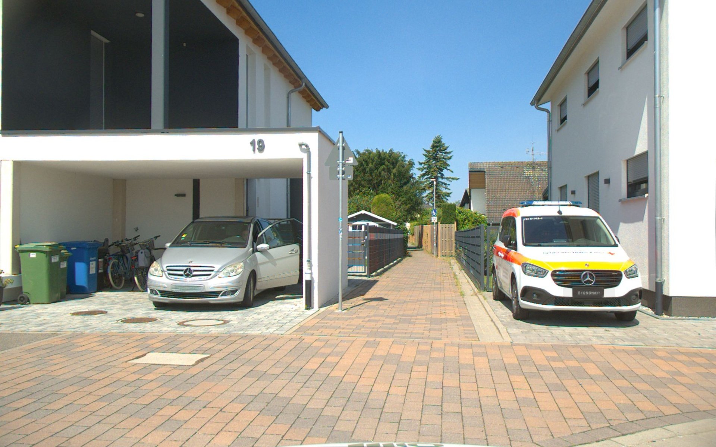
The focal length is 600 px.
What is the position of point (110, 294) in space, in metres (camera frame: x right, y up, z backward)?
(-5.36, -1.50, -12.76)

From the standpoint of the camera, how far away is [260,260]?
1110 cm

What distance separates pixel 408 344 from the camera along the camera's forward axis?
7168mm

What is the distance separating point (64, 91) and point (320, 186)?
261 inches

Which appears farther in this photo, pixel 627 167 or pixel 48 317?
pixel 627 167

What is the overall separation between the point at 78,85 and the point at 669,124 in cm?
1220

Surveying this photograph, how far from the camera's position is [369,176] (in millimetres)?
45674

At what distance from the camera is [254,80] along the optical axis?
16.7 metres

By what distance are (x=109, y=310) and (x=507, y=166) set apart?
177 ft

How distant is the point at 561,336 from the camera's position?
7.76 m

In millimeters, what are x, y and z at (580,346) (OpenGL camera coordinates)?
(2578, -1436, -7167)

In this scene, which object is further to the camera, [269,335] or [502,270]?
[502,270]

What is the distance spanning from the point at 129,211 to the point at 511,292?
1004 cm

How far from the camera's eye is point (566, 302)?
868 centimetres

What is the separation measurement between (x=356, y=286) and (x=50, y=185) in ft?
23.4

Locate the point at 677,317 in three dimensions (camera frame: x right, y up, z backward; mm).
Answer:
(4849, -1443, -9321)

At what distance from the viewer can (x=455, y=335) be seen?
7.91 m

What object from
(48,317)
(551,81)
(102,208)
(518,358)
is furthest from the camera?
(551,81)

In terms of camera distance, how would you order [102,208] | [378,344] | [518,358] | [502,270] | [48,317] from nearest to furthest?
[518,358] < [378,344] < [48,317] < [502,270] < [102,208]

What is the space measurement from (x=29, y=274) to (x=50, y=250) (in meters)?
0.58

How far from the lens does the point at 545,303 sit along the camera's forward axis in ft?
28.2

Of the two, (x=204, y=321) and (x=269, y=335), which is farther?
(x=204, y=321)

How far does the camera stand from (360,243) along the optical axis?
18059 millimetres
